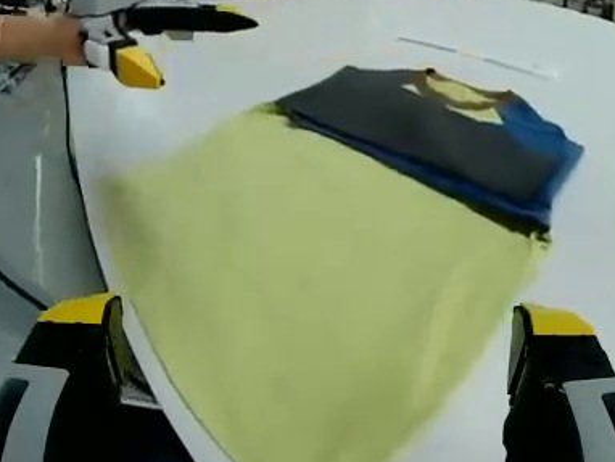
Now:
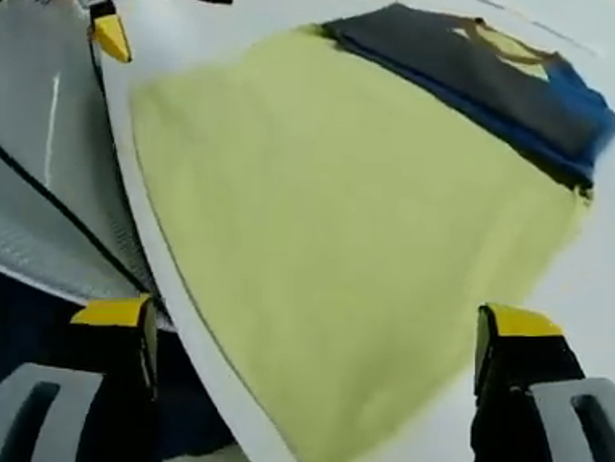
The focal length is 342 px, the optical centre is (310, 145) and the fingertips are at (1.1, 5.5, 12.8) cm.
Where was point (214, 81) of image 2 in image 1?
[177, 176]
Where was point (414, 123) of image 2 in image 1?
[364, 196]
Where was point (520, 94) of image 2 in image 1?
[471, 145]
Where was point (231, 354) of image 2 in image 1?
[213, 431]
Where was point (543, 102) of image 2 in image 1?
[495, 149]
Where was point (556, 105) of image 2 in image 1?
[509, 149]
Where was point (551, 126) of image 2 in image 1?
[503, 174]
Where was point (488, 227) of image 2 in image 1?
[439, 292]
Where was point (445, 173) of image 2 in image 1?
[395, 243]
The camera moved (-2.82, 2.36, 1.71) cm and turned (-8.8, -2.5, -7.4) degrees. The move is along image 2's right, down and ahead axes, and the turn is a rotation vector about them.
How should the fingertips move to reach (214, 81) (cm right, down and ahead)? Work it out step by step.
Match in image 1: (177, 176)
Lens distortion: too large to triangulate
Estimated depth ≈ 33.7 cm
Right of the camera ≈ -9.8 cm
Down from the camera ≈ -6.6 cm
Offset = (right, down, depth) − fingertips = (-9.8, -6.6, 33.7) − (1.1, 5.5, 12.8) = (-10.9, -12.1, 20.9) cm
Between the fingers? no
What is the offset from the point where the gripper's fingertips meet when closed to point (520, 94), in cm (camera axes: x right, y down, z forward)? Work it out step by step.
Match in image 1: (471, 145)
Lens distortion: too large to triangulate
Estimated depth ≈ 27.0 cm
Right of the camera ≈ 19.4 cm
Down from the camera ≈ -4.8 cm
Offset = (right, down, depth) − fingertips = (19.4, -4.8, 27.0) − (1.1, 5.5, 12.8) = (18.3, -10.3, 14.2) cm
Between the fingers? no
